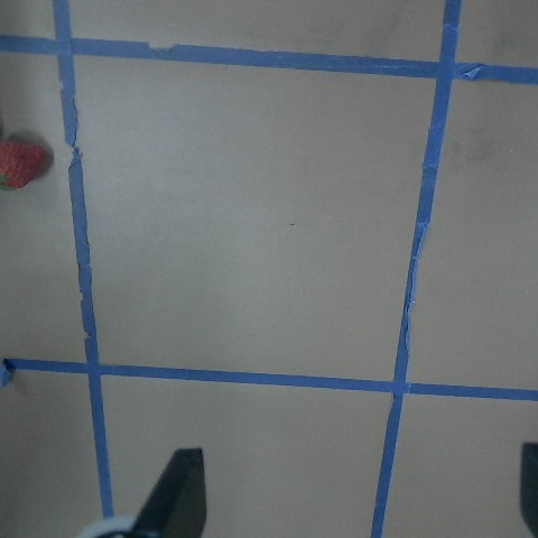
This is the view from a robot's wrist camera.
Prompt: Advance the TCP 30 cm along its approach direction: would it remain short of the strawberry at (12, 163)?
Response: no

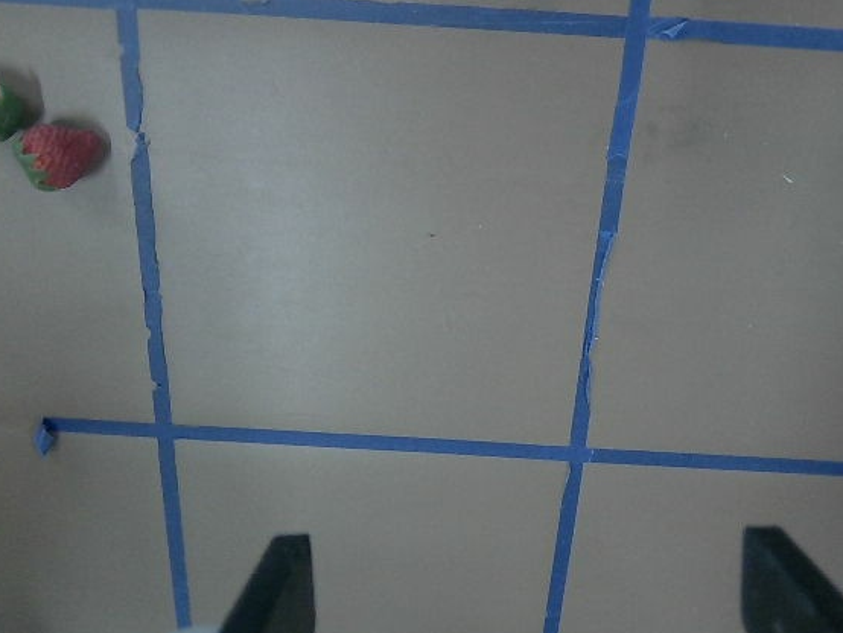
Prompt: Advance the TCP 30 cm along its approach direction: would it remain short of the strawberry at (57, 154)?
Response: no

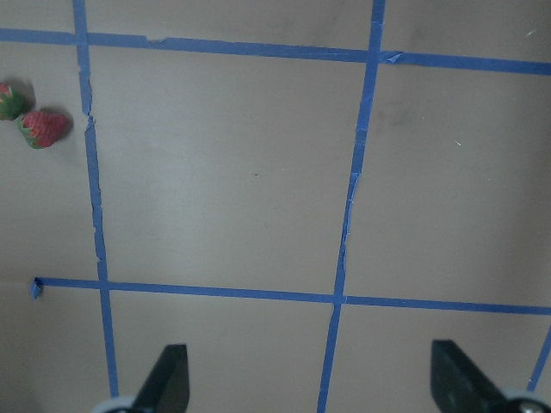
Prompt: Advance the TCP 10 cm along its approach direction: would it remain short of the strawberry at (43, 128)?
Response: yes

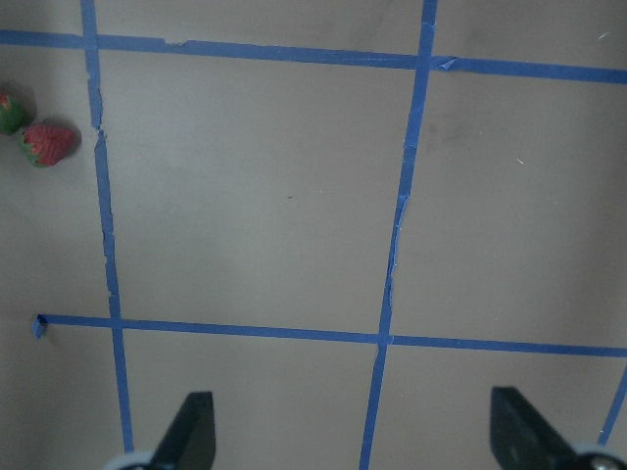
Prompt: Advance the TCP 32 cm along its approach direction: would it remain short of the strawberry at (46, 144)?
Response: no

